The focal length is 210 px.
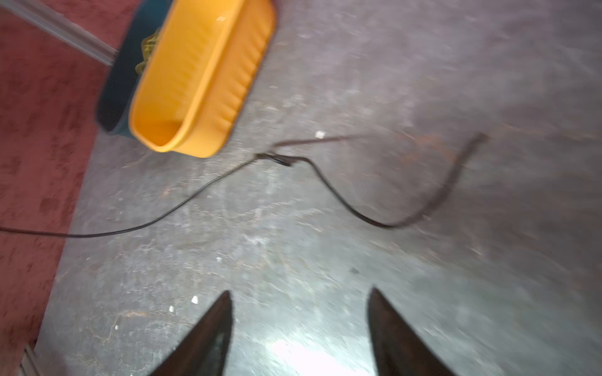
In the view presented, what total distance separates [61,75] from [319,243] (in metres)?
0.80

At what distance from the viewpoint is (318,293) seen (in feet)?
0.62

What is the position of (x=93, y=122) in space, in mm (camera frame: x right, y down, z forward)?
(-587, -163, 609)

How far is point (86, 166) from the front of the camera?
1.959ft

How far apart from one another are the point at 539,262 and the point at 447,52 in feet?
0.51

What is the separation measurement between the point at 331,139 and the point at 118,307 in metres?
0.42

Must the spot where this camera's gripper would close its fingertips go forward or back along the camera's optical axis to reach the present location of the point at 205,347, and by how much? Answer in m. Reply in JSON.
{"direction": "back", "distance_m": 0.026}

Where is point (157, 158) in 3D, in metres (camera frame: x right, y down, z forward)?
(-0.249, -0.040, 0.378)

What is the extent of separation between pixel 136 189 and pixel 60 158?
14.41 inches

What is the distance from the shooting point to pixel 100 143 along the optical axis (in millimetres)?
537

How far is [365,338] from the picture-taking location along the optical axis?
0.17 meters

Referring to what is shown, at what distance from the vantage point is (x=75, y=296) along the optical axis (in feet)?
1.42

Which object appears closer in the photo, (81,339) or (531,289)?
(531,289)

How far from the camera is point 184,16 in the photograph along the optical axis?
32.3 cm

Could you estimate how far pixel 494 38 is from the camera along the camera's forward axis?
6.37 inches

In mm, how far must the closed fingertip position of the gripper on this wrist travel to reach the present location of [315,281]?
106

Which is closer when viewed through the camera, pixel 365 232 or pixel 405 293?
pixel 405 293

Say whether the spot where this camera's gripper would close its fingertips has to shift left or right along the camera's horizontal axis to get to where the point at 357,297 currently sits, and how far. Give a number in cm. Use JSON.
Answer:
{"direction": "right", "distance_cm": 5.1}

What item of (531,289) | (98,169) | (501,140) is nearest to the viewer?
(531,289)

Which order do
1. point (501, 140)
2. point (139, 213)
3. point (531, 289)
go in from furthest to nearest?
point (139, 213)
point (501, 140)
point (531, 289)

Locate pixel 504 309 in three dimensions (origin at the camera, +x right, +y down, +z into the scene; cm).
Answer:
(12.8, 7.4, 13.1)

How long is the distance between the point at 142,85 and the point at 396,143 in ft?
1.18

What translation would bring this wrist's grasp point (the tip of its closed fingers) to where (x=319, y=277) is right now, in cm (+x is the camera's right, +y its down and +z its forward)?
(2.1, 3.0, 9.8)

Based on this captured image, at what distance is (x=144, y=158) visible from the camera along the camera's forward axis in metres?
0.40

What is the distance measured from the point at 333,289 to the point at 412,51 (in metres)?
0.21

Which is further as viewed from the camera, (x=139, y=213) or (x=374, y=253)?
(x=139, y=213)

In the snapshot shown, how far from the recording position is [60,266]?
500 mm
